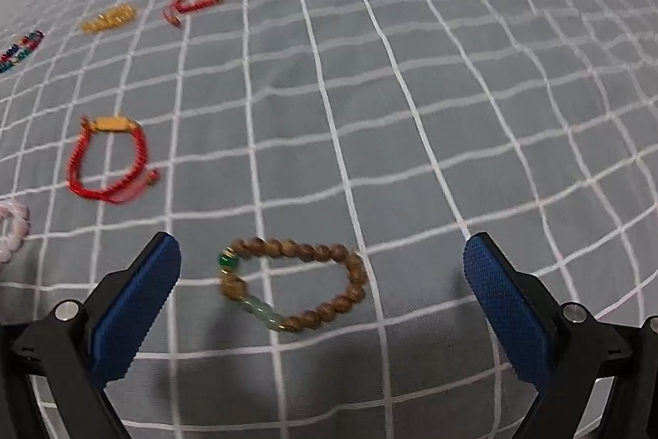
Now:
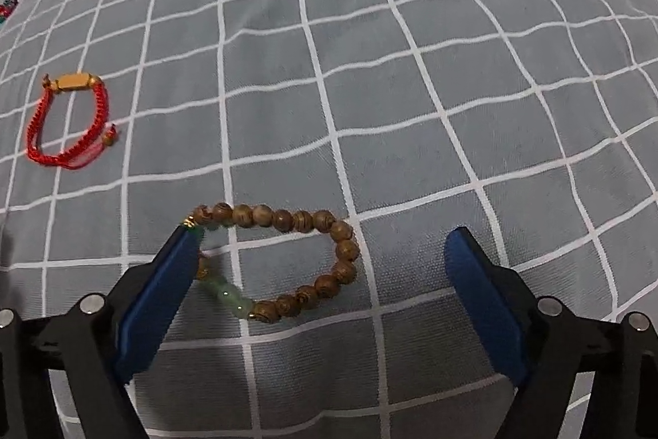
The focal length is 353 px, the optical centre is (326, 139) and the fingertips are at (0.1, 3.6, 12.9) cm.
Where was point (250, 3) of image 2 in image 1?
[274, 64]
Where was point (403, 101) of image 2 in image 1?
[403, 155]
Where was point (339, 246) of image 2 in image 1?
[352, 273]
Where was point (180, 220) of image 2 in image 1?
[219, 250]
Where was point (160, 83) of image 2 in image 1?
[195, 132]
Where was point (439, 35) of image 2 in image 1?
[435, 96]
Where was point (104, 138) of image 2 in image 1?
[147, 179]
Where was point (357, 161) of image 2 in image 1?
[366, 204]
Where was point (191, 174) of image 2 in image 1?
[229, 213]
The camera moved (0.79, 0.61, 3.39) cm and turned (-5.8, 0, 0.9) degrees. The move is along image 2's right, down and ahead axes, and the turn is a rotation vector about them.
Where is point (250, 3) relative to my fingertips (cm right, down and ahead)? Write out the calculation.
Match in image 1: (274, 64)
Lens distortion: too large to triangulate
Estimated depth ≈ 19.6 cm
Right of the camera ≈ -4.5 cm
Down from the camera ≈ -8.1 cm
Offset = (right, down, depth) - fingertips = (-4.5, -8.1, 19.6) - (0.1, 3.6, 12.9) = (-4.6, -11.7, 6.7) cm
Would the fingertips close on that exact spot? no
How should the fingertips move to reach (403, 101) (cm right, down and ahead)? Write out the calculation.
Match in image 1: (403, 155)
Lens distortion: too large to triangulate
Estimated depth ≈ 15.4 cm
Right of the camera = (x - centre x) * depth / focal length = (403 - 326) * 15.4 / 353 = 3.4 cm
Down from the camera = (y - centre y) * depth / focal length = (101 - 139) * 15.4 / 353 = -1.7 cm
Offset = (right, down, depth) - fingertips = (3.4, -1.7, 15.4) - (0.1, 3.6, 12.9) = (3.3, -5.3, 2.5) cm
Would the fingertips close on that exact spot? no
